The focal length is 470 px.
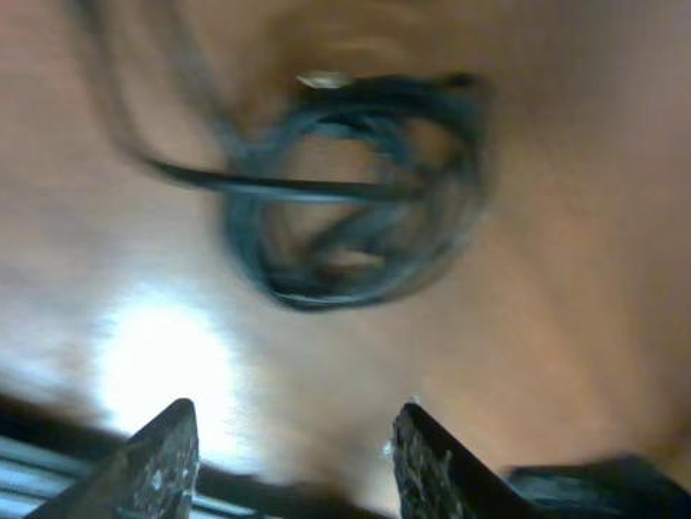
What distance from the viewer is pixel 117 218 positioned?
210 mm

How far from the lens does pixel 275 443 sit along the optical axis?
0.344 metres

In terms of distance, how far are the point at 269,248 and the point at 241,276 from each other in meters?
0.022

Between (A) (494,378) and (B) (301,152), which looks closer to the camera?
(B) (301,152)

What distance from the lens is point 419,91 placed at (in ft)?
0.835

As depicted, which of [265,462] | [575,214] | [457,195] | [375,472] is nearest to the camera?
[457,195]

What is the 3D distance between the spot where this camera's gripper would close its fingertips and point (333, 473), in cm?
34.1

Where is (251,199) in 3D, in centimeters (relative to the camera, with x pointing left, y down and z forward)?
(4.9, -3.1, 23.8)

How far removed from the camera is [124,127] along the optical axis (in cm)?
19.4

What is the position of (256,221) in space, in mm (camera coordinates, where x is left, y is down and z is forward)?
(47, -20, 246)

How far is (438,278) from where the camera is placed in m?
0.337

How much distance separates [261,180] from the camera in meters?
0.236

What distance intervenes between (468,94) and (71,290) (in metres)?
0.236

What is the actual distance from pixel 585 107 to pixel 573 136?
19 millimetres

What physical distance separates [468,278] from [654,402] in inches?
19.60

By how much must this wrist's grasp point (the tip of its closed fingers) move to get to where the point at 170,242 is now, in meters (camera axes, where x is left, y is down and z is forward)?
(0.079, -0.042, 0.134)

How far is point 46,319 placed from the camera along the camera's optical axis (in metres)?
0.217

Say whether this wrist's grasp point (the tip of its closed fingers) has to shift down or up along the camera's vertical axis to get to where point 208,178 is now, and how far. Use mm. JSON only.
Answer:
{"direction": "up", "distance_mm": 73}

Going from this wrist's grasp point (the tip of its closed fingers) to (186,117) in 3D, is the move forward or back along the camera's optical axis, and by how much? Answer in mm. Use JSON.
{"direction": "forward", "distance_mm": 109}

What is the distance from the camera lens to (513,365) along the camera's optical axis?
0.446m

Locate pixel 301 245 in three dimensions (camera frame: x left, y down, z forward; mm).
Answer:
(26, -8, 268)

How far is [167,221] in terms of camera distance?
223 mm

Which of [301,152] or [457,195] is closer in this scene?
[301,152]

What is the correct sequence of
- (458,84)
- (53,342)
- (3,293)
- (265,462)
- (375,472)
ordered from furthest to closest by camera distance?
(375,472) → (265,462) → (458,84) → (53,342) → (3,293)

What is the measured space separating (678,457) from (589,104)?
0.747 m

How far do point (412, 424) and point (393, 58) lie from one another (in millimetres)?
201

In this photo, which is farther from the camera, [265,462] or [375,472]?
[375,472]
